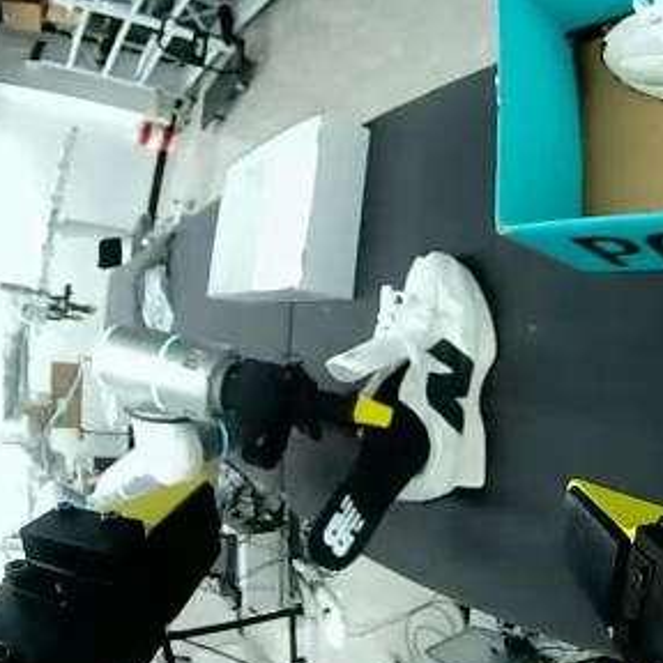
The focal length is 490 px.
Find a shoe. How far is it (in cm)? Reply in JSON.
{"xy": [431, 328], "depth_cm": 54.1}
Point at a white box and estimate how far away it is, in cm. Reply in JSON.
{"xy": [293, 194], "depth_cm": 92.9}
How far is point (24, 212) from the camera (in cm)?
351.5
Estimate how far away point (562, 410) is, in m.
0.481
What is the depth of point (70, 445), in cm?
359.7
